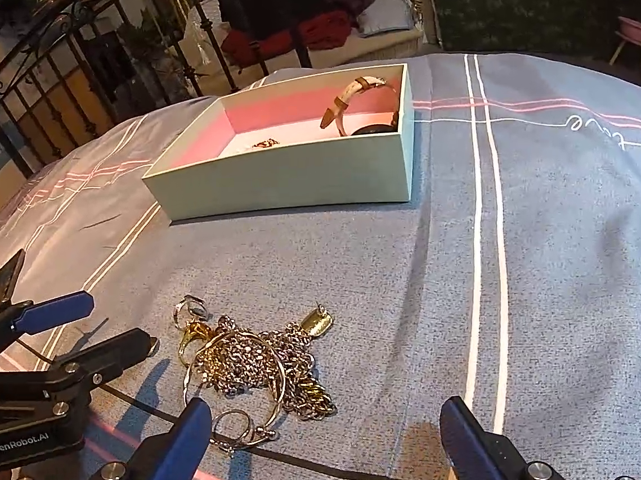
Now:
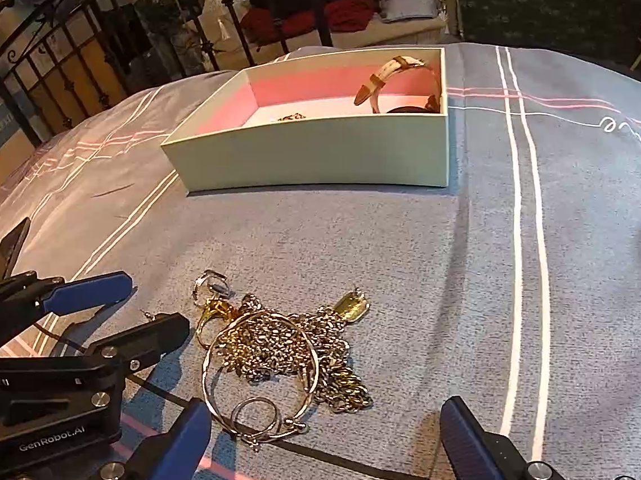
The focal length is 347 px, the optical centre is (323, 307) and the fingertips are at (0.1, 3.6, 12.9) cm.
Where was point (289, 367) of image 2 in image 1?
[261, 380]
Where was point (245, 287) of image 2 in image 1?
[221, 309]
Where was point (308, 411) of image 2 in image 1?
[278, 419]
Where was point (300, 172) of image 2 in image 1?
[272, 197]
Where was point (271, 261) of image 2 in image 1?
[244, 284]
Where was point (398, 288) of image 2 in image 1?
[360, 302]
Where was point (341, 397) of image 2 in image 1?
[307, 405]
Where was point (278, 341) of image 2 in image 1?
[250, 357]
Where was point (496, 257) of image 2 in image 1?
[456, 266]
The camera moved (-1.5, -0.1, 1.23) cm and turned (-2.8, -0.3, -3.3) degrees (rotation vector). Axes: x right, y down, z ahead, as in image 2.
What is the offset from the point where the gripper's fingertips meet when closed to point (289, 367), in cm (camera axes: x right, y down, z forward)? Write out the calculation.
Same point in image 1: (261, 380)
Lens distortion: small
Without the rotation = (261, 380) rotated by (2.8, 0.3, 3.3) degrees = (260, 359)
Shift in x = 260 − 289 = -29 px
Pixels from centre = 260 − 323 = -63 px
Depth = (focal length × move right − pixels from centre × move ahead) / shift = (347 × (-1.5) − (-63) × 1.23) / (-29) = (-520.5 − (-77.49)) / (-29) = -443.01 / (-29) = 15.3 cm
Right of the camera = (x − centre x) × depth / focal length = (289 − 323) × 15.3 / 347 = -1.5 cm
Down from the camera = (y − centre y) × depth / focal length = (367 − 307) × 15.3 / 347 = 2.6 cm
From the fingertips = (right, down, depth) − fingertips = (-1.5, 2.6, 15.3) − (0.1, 3.6, 12.9) = (-1.6, -1.0, 2.4) cm
Between the fingers? no
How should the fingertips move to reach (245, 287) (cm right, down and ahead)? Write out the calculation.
Same point in image 1: (221, 309)
Lens distortion: small
Without the rotation = (221, 309) rotated by (2.8, 0.3, 3.3) degrees = (223, 286)
Shift in x = 223 − 245 = -22 px
Pixels from centre = 223 − 323 = -100 px
Depth = (focal length × move right − pixels from centre × move ahead) / shift = (347 × (-1.5) − (-100) × 1.23) / (-22) = (-520.5 − (-123)) / (-22) = -397.5 / (-22) = 18.1 cm
Right of the camera = (x − centre x) × depth / focal length = (245 − 323) × 18.1 / 347 = -4.1 cm
Down from the camera = (y − centre y) × depth / focal length = (287 − 307) × 18.1 / 347 = -1.0 cm
From the fingertips = (right, down, depth) − fingertips = (-4.1, -1.0, 18.1) − (0.1, 3.6, 12.9) = (-4.2, -4.6, 5.2) cm
Between the fingers? no
